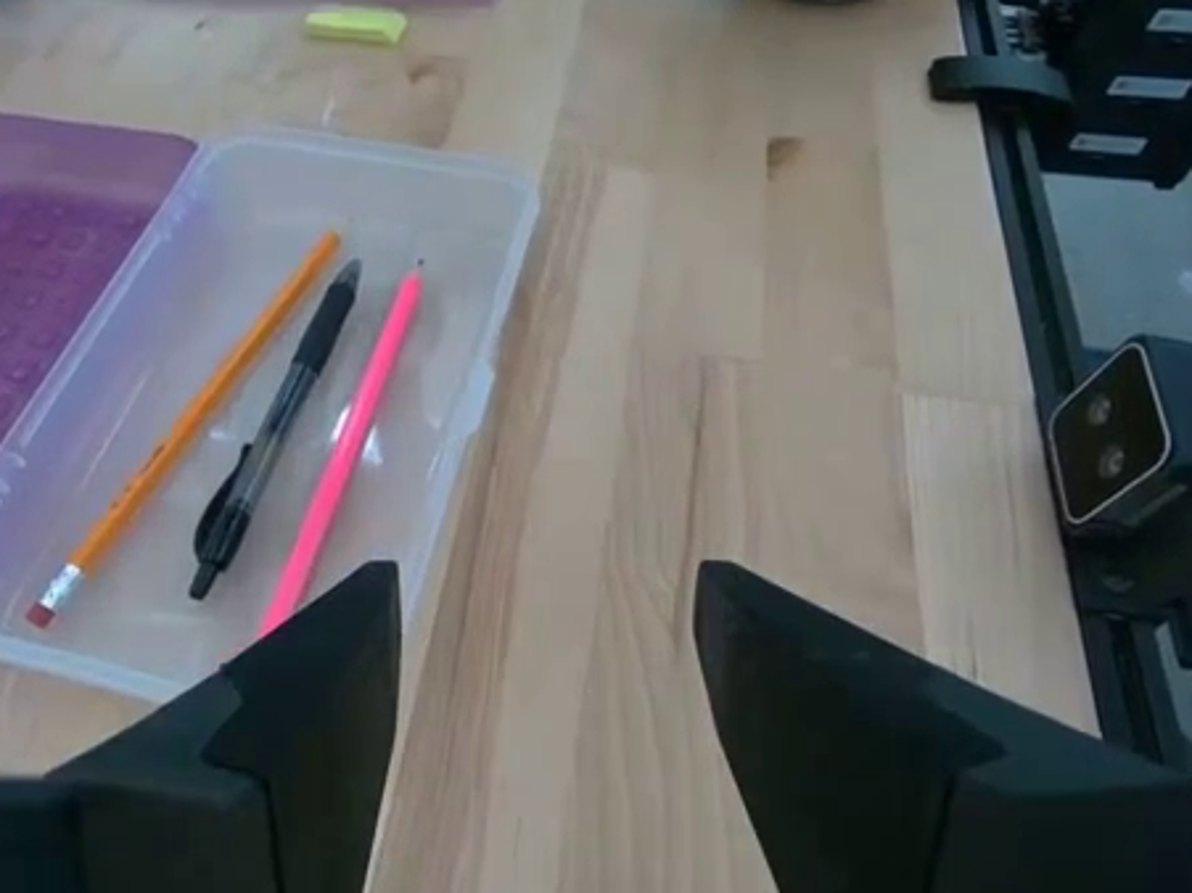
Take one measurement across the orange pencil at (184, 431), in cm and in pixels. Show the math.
Actual size: about 17.9 cm
Opposite edges: (35, 622), (338, 235)
Apparent size = sqrt((338 - 35)^2 + (622 - 235)^2) = 492 px
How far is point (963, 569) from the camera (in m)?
0.26
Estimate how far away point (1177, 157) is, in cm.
58.0
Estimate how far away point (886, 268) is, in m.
0.33
